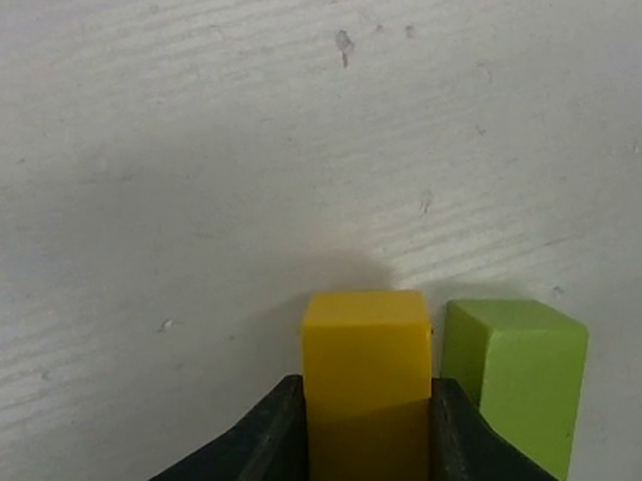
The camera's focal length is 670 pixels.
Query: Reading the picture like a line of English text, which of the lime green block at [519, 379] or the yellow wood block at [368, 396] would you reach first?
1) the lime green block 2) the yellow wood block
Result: 2
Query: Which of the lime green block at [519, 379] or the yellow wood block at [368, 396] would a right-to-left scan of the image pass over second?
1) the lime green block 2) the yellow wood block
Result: 2
